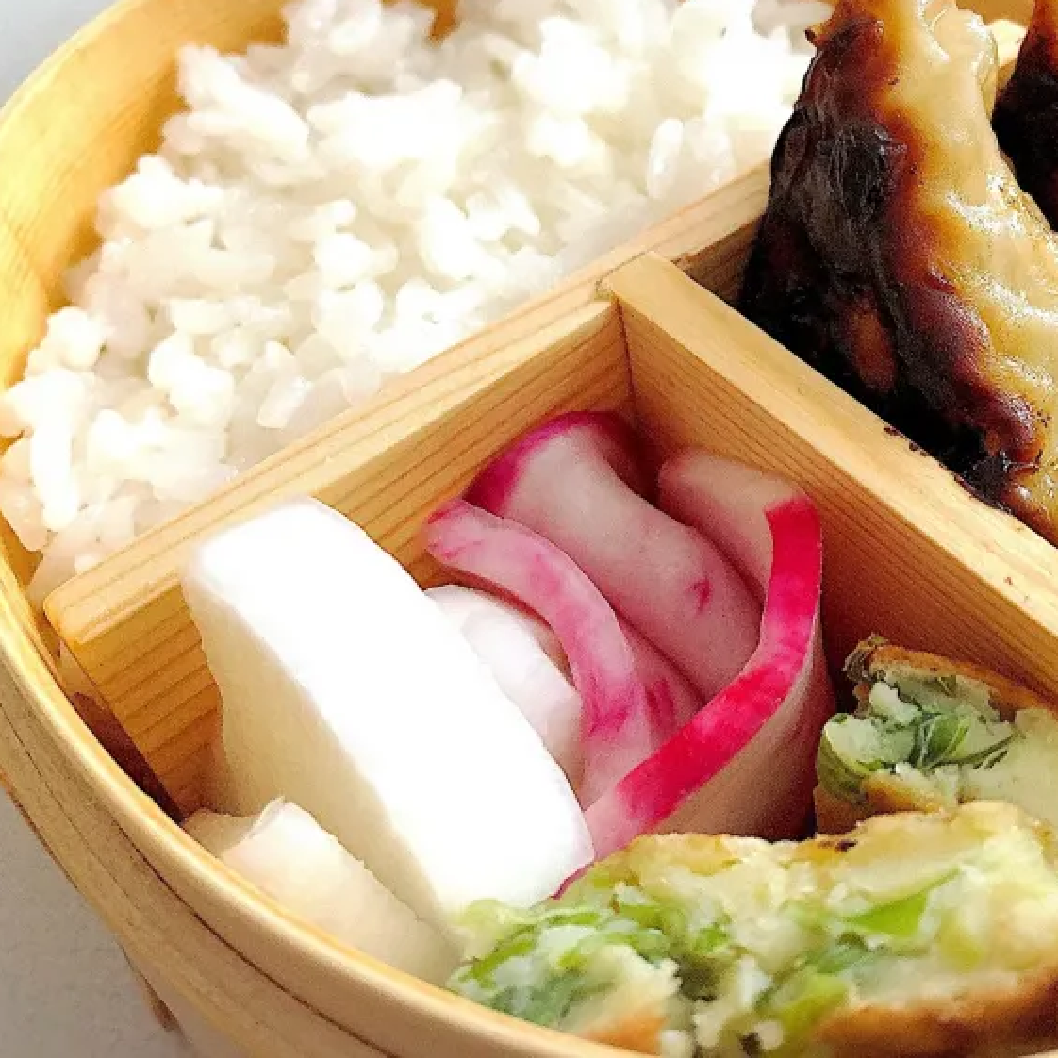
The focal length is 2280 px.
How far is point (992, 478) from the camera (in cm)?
20.2
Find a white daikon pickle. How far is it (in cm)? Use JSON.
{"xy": [376, 715], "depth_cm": 18.2}
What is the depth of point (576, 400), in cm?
22.7
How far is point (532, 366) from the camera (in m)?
0.22
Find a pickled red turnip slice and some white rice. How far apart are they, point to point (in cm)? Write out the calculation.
Pickled red turnip slice: at (762, 696), depth ~ 19.4 cm
White rice: at (374, 214), depth ~ 25.0 cm
Gap across the image ~ 6.3 cm
Depth gap = 25.0 - 19.4 = 5.6 cm
Distance = sqrt(gap across the image**2 + depth gap**2) = sqrt(6.3**2 + 5.6**2) = 8.4 cm
